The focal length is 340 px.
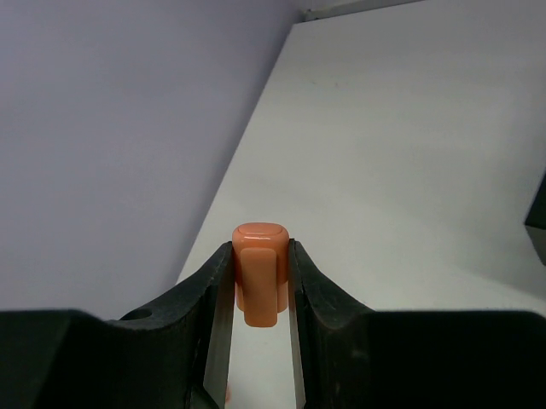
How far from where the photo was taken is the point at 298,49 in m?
0.632

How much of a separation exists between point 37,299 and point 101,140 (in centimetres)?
27.1

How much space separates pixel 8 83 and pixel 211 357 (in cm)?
52.8

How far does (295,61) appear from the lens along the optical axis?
62.4 cm

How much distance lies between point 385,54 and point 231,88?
0.293m

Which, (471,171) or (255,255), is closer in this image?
(255,255)

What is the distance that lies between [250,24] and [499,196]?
53.3 cm

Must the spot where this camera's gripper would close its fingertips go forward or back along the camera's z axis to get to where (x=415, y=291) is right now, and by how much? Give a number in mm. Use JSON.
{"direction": "forward", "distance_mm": 202}

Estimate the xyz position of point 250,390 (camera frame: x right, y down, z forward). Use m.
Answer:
(-0.033, 0.246, 0.449)

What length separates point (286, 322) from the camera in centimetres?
44.7

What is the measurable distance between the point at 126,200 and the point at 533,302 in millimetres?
564

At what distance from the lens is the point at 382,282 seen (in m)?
0.378

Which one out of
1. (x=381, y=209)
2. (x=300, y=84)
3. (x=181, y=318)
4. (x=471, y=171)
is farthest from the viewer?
(x=300, y=84)

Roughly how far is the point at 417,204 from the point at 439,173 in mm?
43

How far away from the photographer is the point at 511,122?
344 mm

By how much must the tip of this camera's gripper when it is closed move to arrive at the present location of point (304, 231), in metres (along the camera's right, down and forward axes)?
(0.047, 0.015, 0.329)

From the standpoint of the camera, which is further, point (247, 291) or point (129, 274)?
point (129, 274)

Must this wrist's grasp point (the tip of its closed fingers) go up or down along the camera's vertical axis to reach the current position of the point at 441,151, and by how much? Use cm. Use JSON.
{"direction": "up", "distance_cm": 8.3}

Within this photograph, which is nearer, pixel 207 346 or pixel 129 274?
pixel 207 346

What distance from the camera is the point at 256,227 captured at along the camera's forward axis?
14.1 centimetres

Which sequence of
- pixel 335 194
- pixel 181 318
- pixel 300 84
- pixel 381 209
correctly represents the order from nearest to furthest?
pixel 181 318 < pixel 381 209 < pixel 335 194 < pixel 300 84

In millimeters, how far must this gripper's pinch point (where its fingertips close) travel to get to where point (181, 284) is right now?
57

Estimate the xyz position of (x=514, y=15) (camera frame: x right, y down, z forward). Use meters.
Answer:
(0.272, -0.218, 0.380)

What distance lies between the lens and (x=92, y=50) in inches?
19.26

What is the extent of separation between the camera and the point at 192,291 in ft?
0.298

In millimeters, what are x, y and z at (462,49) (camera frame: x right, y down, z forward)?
(230, -192, 407)

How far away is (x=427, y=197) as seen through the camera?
376 millimetres
